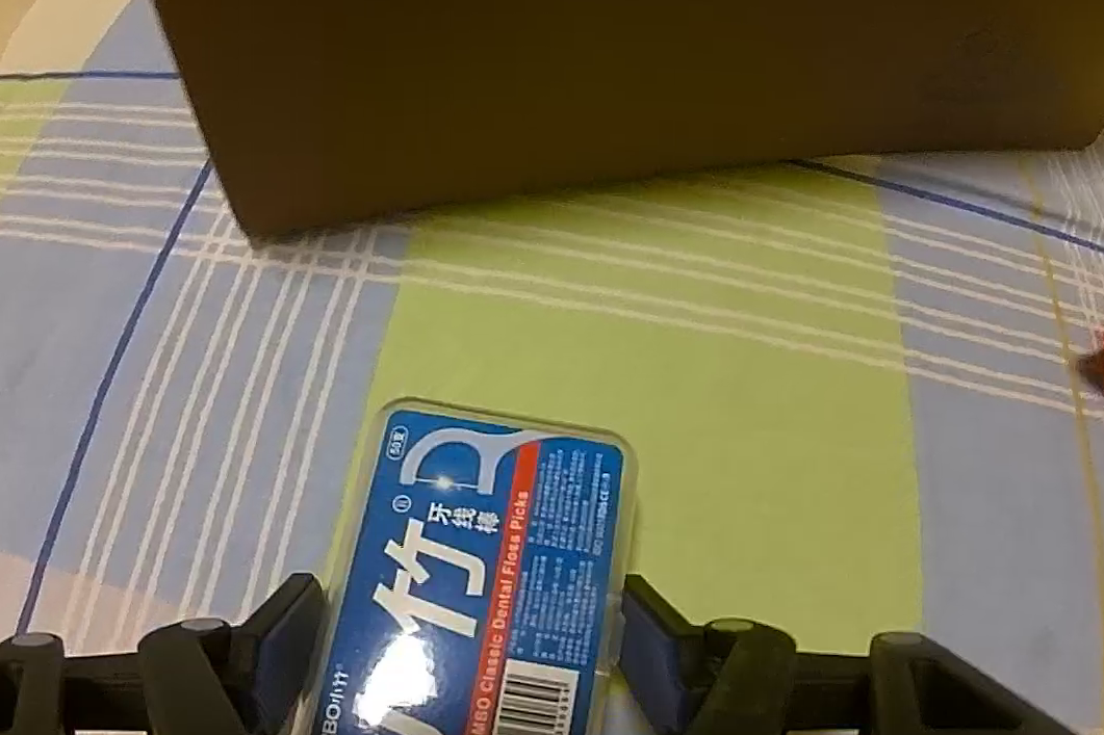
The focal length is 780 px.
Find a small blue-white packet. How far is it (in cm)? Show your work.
Pixel: (472, 635)
Opposite edges: (335, 594), (614, 647)
Span in the image = √((614 − 335)² + (647 − 594)²) = 284 px
Actual span ≈ 5.1 cm
Distance from the camera = focal length × actual span / span in the image = 780 × 5.1 / 284 = 14.0 cm
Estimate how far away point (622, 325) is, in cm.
20.4
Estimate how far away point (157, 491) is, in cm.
18.2
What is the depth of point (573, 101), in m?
0.187
